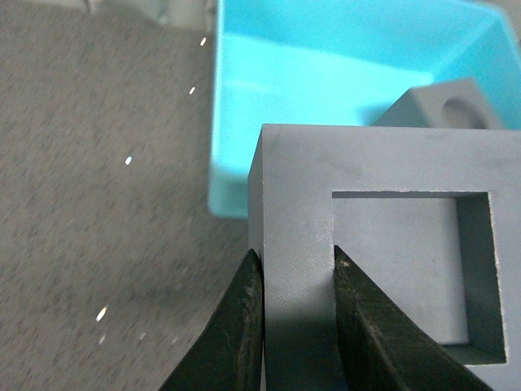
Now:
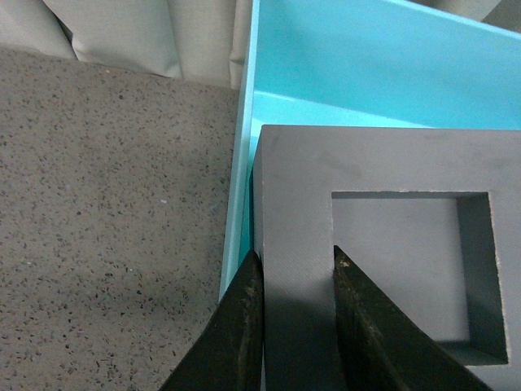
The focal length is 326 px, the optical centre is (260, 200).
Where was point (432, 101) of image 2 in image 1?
[355, 34]
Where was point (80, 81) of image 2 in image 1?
[95, 26]
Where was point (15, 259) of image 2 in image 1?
[68, 139]
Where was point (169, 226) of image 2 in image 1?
[172, 120]
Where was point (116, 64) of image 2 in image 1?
[122, 12]
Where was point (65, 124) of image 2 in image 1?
[89, 54]
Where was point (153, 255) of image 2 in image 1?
[162, 137]
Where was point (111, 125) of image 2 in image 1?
[122, 55]
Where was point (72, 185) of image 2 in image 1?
[99, 94]
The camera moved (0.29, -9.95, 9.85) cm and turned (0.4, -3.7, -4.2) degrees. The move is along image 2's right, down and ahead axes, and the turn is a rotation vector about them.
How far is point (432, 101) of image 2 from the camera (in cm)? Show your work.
Match in image 1: (355, 34)
Lens distortion: small
Without the rotation = (355, 34) rotated by (-0.4, 3.7, 4.2) degrees = (390, 41)
Disparity in y = 41 - 101 = -60 px
Pixels from centre = 41 - 200 = -159 px
Depth = (focal length * move down - pixels from centre * move ahead) / disparity = (326 * (-9.95) - (-159) * 9.85) / (-60) = (-3243.7 - (-1566.15)) / (-60) = -1677.55 / (-60) = 28.0 cm
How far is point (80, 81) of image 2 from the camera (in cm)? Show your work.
Match in image 1: (95, 26)
Lens distortion: small
Without the rotation = (95, 26) rotated by (-0.4, 3.7, 4.2) degrees = (134, 23)
Disparity in y = 23 - 81 = -58 px
Pixels from centre = 23 - 200 = -177 px
Depth = (focal length * move down - pixels from centre * move ahead) / disparity = (326 * (-9.95) - (-177) * 9.85) / (-58) = (-3243.7 - (-1743.45)) / (-58) = -1500.25 / (-58) = 25.9 cm
